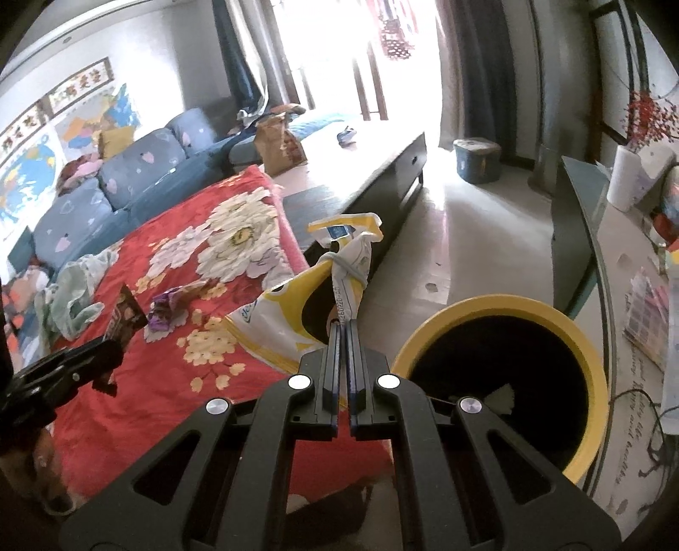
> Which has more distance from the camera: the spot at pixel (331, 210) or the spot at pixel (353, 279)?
The spot at pixel (331, 210)
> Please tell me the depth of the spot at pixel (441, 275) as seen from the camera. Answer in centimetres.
Roughly 102 centimetres
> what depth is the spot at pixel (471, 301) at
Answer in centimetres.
Roughly 29 centimetres
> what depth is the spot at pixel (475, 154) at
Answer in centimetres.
Roughly 134 centimetres
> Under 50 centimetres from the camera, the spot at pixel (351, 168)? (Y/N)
N
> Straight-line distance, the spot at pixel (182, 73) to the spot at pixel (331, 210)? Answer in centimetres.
Roughly 321 centimetres
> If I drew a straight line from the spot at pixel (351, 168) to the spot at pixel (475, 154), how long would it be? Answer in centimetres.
Roughly 96 centimetres
